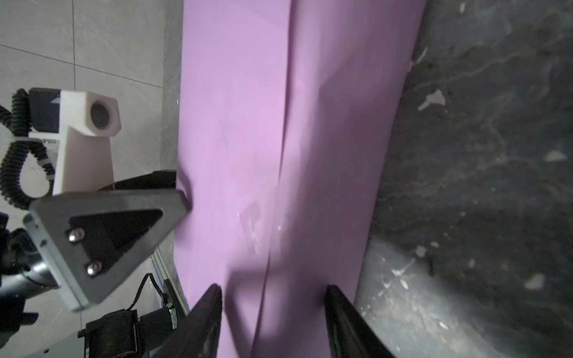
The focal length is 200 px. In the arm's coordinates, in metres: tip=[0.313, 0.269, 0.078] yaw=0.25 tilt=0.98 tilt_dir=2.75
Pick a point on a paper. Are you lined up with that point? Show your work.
Paper: at (293, 71)
Spot straight below the gripper: (272, 293)
Error right in the picture ≈ 0.031 m
Error up in the picture ≈ 0.081 m
Picture right, in the arm's axes = (cos(yaw), sin(yaw)) = (cos(0.25), sin(0.25)) = (0.969, 0.247)
Picture up, in the arm's axes = (-sin(yaw), cos(yaw)) = (-0.247, 0.969)
Move = error right · picture right + error up · picture up = 0.031 · (0.969, 0.247) + 0.081 · (-0.247, 0.969) = (0.010, 0.086) m
Goal = tip + move = (0.313, 0.269) + (0.010, 0.086) = (0.323, 0.355) m
Distance to move = √(0.010² + 0.086²) = 0.087 m
Lined up (within 0.02 m)? 0.087 ≥ 0.02, so no
